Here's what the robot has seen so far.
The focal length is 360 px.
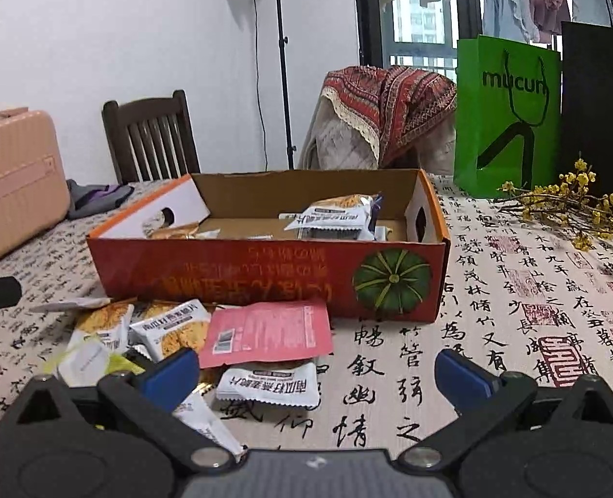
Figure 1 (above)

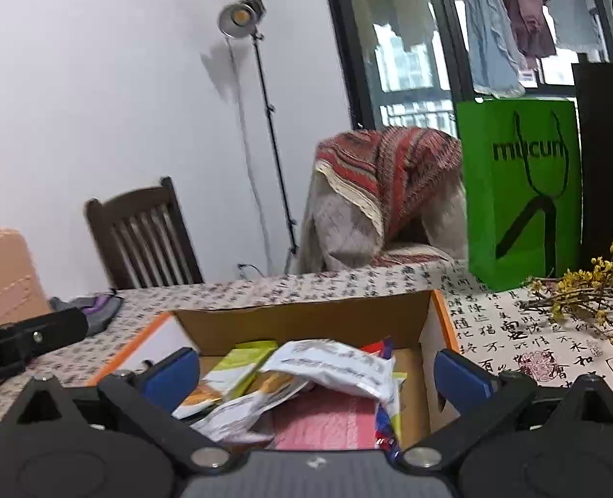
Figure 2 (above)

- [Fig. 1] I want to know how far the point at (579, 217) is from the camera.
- about 44.7 centimeters
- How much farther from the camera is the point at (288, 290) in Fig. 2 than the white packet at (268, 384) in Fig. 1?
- 41.2 centimeters
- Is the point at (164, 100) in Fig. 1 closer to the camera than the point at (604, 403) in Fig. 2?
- no
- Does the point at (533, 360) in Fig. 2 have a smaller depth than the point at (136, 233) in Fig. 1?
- yes
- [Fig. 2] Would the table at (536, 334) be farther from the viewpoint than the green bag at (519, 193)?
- no
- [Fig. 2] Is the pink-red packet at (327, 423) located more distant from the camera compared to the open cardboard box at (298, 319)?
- no
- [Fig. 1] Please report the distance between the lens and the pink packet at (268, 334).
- about 24.0 centimeters
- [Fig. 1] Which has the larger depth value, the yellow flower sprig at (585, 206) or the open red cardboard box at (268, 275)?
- the yellow flower sprig
